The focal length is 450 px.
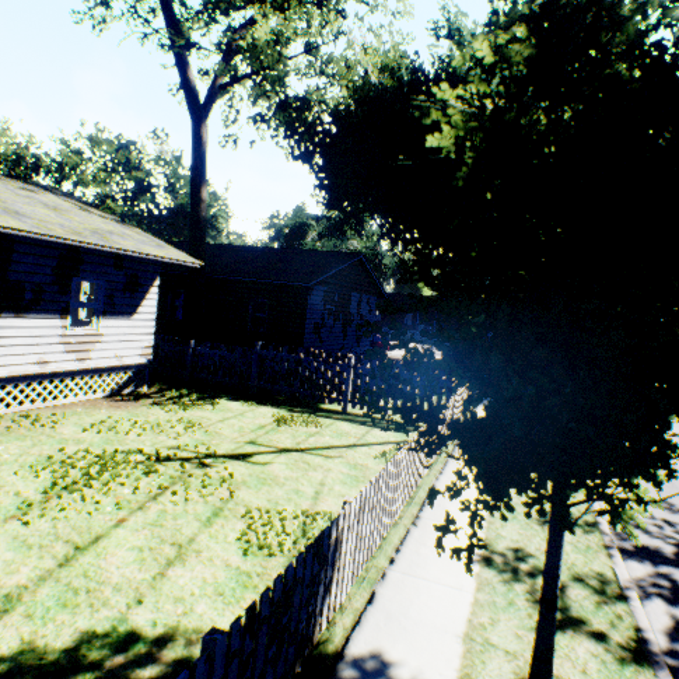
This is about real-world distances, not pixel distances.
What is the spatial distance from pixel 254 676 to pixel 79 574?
3309 millimetres

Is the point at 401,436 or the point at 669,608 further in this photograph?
the point at 401,436

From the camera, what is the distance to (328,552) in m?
4.93

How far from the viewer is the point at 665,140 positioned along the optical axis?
119 inches

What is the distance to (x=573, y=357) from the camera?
3256 millimetres

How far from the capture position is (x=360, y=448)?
11680mm

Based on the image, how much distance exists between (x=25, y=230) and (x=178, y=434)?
5.70 meters

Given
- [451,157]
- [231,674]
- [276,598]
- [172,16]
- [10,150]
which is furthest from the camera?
[10,150]

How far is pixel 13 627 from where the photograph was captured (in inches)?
195

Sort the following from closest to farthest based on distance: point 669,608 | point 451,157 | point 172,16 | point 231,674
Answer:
point 231,674
point 451,157
point 669,608
point 172,16

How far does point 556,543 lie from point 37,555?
6.33 metres

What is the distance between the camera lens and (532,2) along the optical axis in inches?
150

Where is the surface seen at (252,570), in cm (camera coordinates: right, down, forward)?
(-112, 305, 616)

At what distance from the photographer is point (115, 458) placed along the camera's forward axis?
970 centimetres

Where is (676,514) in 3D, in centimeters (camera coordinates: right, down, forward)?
(713, 368, 906)

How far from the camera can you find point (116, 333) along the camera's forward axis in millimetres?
14563

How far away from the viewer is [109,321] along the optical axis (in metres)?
14.3

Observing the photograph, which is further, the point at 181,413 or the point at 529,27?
the point at 181,413

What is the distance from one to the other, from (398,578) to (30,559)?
4.70 metres

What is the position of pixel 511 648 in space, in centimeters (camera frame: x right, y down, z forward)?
(189, 336, 487)

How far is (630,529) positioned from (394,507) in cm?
426

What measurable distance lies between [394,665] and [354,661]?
39 cm
